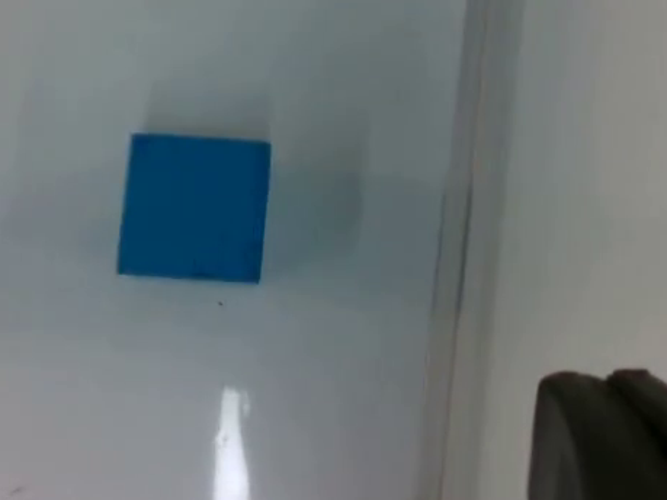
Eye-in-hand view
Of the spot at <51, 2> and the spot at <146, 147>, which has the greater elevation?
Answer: the spot at <146, 147>
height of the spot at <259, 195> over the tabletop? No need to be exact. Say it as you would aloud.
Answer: five centimetres
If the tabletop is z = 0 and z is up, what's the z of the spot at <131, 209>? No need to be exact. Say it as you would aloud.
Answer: five centimetres
